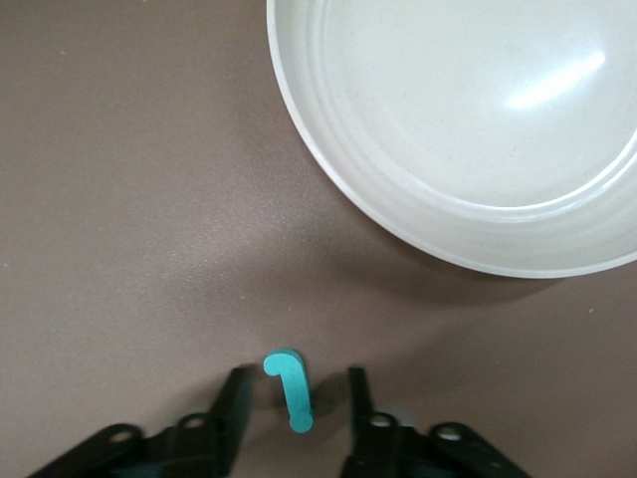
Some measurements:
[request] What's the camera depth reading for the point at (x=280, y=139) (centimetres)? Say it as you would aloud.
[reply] sixteen centimetres
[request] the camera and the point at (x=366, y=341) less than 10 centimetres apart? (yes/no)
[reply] no
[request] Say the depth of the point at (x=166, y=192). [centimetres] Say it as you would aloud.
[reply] sixteen centimetres
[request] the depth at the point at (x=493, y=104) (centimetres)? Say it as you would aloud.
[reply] sixteen centimetres
